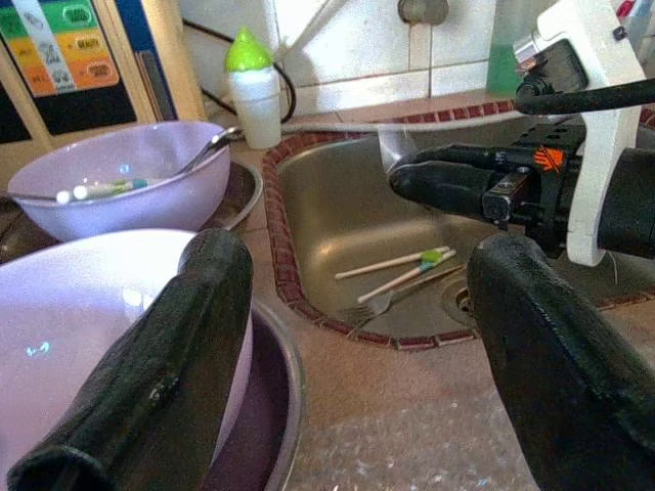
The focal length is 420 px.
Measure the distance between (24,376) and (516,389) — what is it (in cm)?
19.1

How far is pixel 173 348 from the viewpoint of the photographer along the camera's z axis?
63 mm

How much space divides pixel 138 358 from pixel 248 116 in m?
0.40

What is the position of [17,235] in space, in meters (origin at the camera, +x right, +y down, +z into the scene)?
(-0.205, -0.006, 0.271)

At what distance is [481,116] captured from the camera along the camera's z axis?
0.50 meters

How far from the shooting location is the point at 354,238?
1.737ft

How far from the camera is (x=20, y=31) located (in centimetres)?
30.1

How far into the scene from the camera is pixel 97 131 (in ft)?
1.14

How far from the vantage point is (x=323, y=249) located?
507 millimetres

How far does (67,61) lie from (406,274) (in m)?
0.38

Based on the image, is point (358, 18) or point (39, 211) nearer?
point (39, 211)

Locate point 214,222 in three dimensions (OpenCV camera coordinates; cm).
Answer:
(-8.0, -1.6, 28.5)

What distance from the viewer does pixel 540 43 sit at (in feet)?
0.53

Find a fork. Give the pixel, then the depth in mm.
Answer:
[379, 305], 457 mm

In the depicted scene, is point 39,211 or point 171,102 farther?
point 171,102

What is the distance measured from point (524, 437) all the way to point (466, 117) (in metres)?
0.48

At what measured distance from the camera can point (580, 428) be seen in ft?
0.20
